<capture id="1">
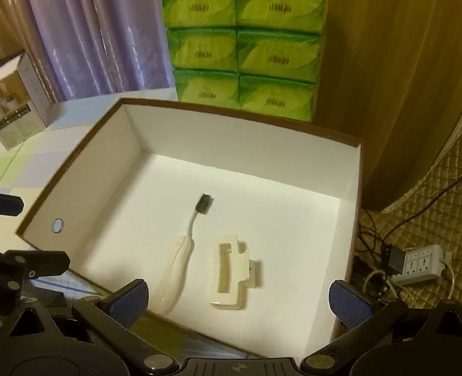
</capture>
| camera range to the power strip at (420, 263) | 52 cm |
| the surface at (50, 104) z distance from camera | 62 cm |
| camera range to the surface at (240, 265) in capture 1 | 30 cm |
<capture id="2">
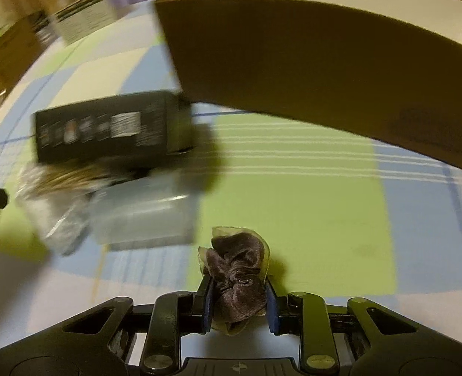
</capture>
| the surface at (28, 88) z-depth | 43 cm |
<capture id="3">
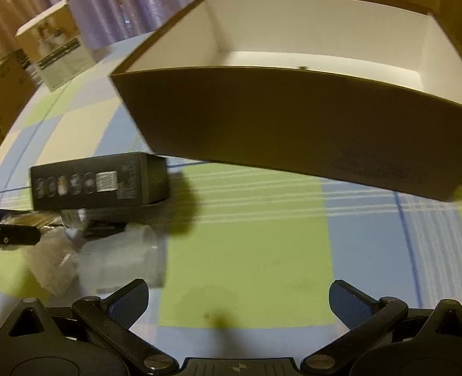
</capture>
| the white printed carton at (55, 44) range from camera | 47 cm |
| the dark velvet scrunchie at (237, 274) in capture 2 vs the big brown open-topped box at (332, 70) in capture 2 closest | the dark velvet scrunchie |
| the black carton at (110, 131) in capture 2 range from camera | 18 cm |
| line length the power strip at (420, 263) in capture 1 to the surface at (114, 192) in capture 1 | 66 cm |
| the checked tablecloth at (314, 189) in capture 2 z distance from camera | 21 cm |
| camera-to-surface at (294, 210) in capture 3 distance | 25 cm |
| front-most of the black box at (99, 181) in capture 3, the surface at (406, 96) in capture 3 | the surface at (406, 96) in capture 3 |
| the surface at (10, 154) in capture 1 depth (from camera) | 53 cm |
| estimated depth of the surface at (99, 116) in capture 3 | 42 cm |
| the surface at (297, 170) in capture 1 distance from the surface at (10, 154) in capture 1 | 66 cm |
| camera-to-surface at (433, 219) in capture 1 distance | 57 cm |
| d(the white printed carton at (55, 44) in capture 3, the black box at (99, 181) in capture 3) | 50 cm |
